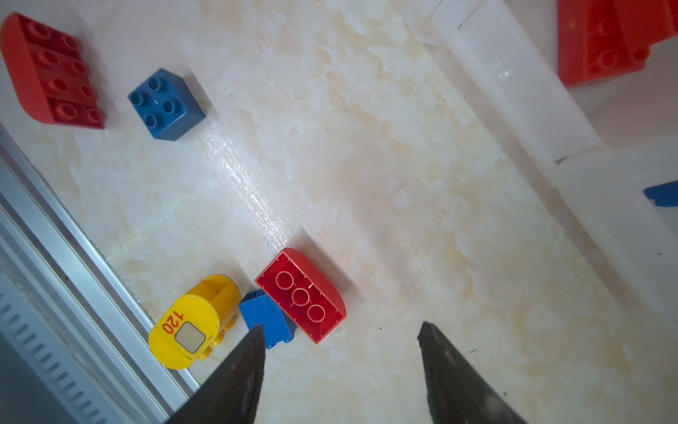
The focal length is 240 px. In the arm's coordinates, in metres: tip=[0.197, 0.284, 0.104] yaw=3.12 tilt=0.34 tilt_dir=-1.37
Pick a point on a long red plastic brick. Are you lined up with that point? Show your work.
Long red plastic brick: at (290, 280)
Where the gripper would land: (348, 255)
Gap right in the picture ≈ -0.042 m
Gap up in the picture ≈ -0.013 m
Picture right, in the arm's axes = (cos(yaw), sin(yaw)) = (cos(3.12), sin(3.12)) = (-1.000, 0.022)
Picture up, in the arm's axes = (-sin(yaw), cos(yaw)) = (-0.022, -1.000)
Move = gap right × picture right + gap up × picture up = -0.042 × (-1.000, 0.022) + (-0.013) × (-0.022, -1.000) = (0.042, 0.012) m
Goal = tip + move = (0.197, 0.284) + (0.042, 0.012) = (0.239, 0.296) m
Length of the move = √(0.042² + 0.012²) = 0.044 m
Lined up (within 0.02 m)? 0.044 ≥ 0.02, so no
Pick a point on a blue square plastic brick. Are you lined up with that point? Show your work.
Blue square plastic brick: at (166, 105)
Where the gripper would land: (348, 255)
Gap right in the picture ≈ -0.122 m
Gap up in the picture ≈ 0.102 m
Picture right, in the arm's axes = (cos(yaw), sin(yaw)) = (cos(3.12), sin(3.12)) = (-1.000, 0.022)
Picture up, in the arm's axes = (-sin(yaw), cos(yaw)) = (-0.022, -1.000)
Move = gap right × picture right + gap up × picture up = -0.122 × (-1.000, 0.022) + 0.102 × (-0.022, -1.000) = (0.120, -0.105) m
Goal = tip + move = (0.197, 0.284) + (0.120, -0.105) = (0.317, 0.179) m
Length of the move = √(0.120² + (-0.105)²) = 0.159 m
Lined up (within 0.02 m)? 0.159 ≥ 0.02, so no
